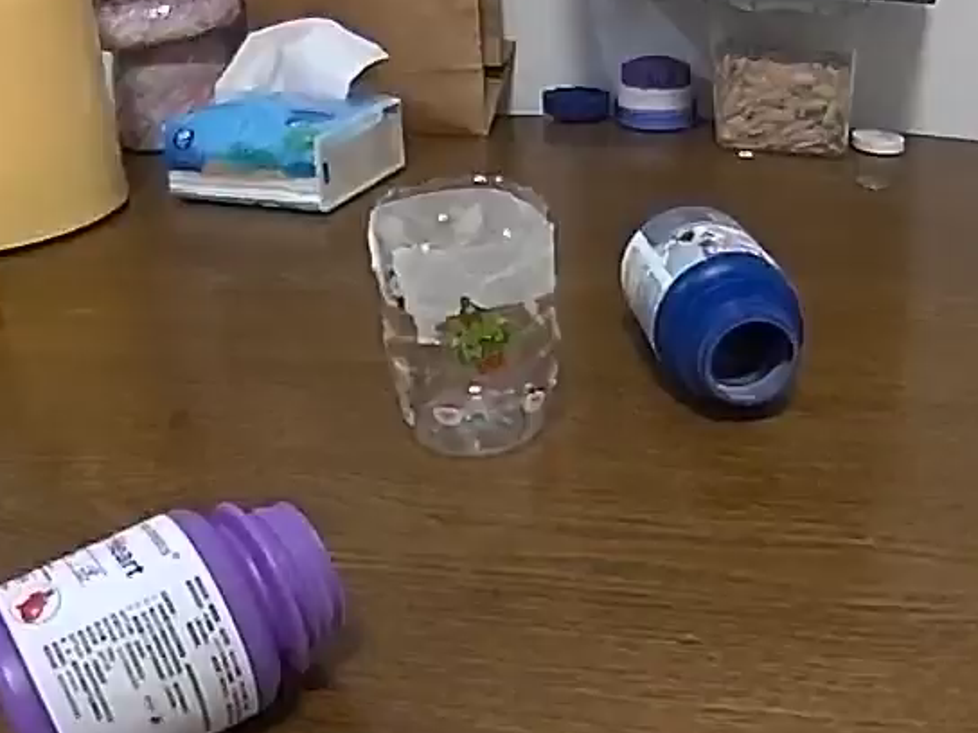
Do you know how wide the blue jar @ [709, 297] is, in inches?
It measures about 2.4 in.
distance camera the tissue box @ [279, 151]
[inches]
Roughly 26.3 in.
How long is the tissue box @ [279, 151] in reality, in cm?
My estimate is 16.2 cm.
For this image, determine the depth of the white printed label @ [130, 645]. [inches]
Roughly 10.7 in.
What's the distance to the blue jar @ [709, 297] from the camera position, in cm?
Roughly 41.6 cm from the viewpoint.
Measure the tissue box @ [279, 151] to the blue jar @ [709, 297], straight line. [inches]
Straight line: 14.0 in.
